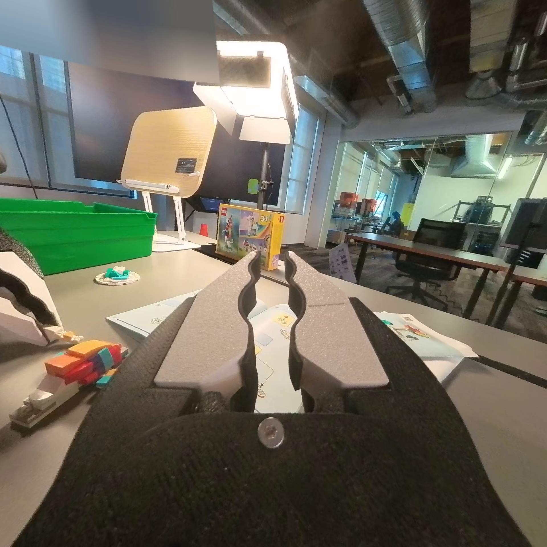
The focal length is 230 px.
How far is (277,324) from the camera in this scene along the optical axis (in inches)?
11.26

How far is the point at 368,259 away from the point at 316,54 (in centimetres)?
356.6

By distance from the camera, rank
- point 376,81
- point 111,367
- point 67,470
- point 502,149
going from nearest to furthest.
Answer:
point 67,470 < point 111,367 < point 376,81 < point 502,149

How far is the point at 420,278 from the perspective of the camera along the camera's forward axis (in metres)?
2.518

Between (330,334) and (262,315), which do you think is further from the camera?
(262,315)

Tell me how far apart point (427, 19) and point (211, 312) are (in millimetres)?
3707

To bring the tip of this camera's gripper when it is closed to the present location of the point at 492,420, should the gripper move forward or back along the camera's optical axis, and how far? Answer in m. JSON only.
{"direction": "forward", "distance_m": 0.054}

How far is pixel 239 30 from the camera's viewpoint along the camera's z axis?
2532 millimetres

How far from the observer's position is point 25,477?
0.411ft

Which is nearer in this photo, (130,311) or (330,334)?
(330,334)

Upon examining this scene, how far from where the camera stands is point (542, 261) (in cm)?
486.1

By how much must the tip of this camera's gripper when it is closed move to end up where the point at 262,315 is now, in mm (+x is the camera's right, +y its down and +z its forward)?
(-15, 71, 161)

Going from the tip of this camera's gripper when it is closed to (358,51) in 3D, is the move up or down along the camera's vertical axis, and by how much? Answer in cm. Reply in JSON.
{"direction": "up", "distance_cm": 317.5}

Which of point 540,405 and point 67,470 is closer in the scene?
point 67,470

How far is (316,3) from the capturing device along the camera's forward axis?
8.636 ft

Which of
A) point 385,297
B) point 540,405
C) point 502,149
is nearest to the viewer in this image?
point 540,405

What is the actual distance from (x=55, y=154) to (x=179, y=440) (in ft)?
10.610

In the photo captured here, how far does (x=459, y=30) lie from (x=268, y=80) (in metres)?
3.965

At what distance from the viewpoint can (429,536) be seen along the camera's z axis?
0.123ft

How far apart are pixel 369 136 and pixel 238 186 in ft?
13.077

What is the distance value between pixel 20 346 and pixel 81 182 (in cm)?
299.9

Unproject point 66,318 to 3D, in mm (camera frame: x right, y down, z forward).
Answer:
(-244, 54, 270)

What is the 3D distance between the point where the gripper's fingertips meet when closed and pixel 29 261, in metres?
0.276

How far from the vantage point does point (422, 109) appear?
12.891 ft

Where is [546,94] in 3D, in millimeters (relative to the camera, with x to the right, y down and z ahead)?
(3627, -2378, 3048)

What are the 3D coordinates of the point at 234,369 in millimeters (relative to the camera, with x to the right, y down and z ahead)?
(-12, 29, 69)

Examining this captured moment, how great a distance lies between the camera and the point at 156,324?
264 millimetres
